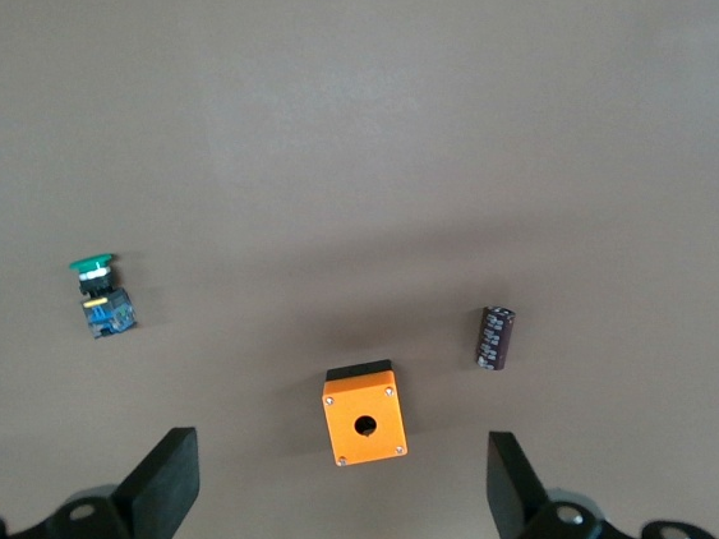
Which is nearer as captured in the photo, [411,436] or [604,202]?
[604,202]

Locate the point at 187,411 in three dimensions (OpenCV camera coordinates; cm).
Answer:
(-19.0, 15.7, 55.3)

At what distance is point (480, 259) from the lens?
51.5 centimetres

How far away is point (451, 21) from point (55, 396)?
1.860ft

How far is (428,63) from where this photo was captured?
18.50 inches

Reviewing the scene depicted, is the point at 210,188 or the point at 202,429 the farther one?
the point at 202,429

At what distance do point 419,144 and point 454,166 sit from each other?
0.041 meters

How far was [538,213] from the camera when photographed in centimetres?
50.4

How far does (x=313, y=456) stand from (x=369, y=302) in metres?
0.194

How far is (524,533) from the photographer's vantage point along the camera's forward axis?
0.329 ft

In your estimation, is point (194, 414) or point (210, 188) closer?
point (210, 188)

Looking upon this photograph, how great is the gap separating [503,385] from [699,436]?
0.250 m

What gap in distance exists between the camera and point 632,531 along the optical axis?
0.594 m

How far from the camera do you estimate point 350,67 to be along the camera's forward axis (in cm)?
47.1

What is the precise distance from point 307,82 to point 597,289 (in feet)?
1.215

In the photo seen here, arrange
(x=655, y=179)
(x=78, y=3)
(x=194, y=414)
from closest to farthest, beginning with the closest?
(x=78, y=3) < (x=655, y=179) < (x=194, y=414)

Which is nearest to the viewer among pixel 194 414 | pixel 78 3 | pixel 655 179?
pixel 78 3

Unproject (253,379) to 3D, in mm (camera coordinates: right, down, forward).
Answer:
(-115, 120, 545)

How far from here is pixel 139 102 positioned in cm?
47.8

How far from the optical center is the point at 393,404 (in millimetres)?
481

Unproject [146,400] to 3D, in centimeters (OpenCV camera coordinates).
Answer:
(-23.3, 14.3, 54.9)

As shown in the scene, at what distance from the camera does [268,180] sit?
49.5 cm

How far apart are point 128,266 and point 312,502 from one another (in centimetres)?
33.7
